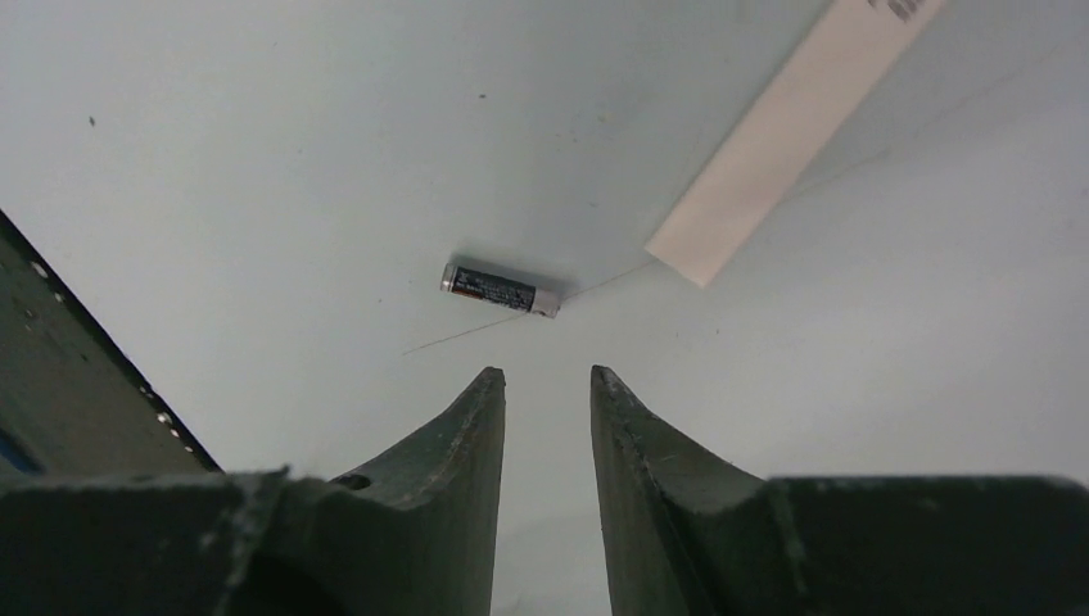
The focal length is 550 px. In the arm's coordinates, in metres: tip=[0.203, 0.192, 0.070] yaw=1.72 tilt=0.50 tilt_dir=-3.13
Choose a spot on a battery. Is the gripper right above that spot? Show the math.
Battery: at (470, 282)
Spot straight below the gripper: (536, 298)
Offset right in the picture ≈ -0.023 m
Offset up in the picture ≈ 0.007 m
Picture right, in the arm's axes = (cos(yaw), sin(yaw)) = (cos(1.72), sin(1.72)) = (-0.149, 0.989)
Picture up, in the arm's axes = (-sin(yaw), cos(yaw)) = (-0.989, -0.149)
Move = offset right × picture right + offset up × picture up = -0.023 × (-0.149, 0.989) + 0.007 × (-0.989, -0.149) = (-0.003, -0.024) m
New position = tip + move = (0.203, 0.192) + (-0.003, -0.024) = (0.200, 0.168) m
Length of the move = √((-0.003)² + (-0.024)²) = 0.024 m
Lined up (within 0.02 m)? 0.024 ≥ 0.02, so no
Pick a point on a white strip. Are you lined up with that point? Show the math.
White strip: at (863, 32)
Spot straight below the gripper: (536, 298)
Offset right in the picture ≈ 0.103 m
Offset up in the picture ≈ 0.088 m
Picture right, in the arm's axes = (cos(yaw), sin(yaw)) = (cos(1.72), sin(1.72)) = (-0.149, 0.989)
Picture up, in the arm's axes = (-sin(yaw), cos(yaw)) = (-0.989, -0.149)
Move = offset right × picture right + offset up × picture up = 0.103 × (-0.149, 0.989) + 0.088 × (-0.989, -0.149) = (-0.102, 0.089) m
New position = tip + move = (0.203, 0.192) + (-0.102, 0.089) = (0.101, 0.281) m
Length of the move = √((-0.102)² + 0.089²) = 0.135 m
Lined up (within 0.02 m)? 0.135 ≥ 0.02, so no
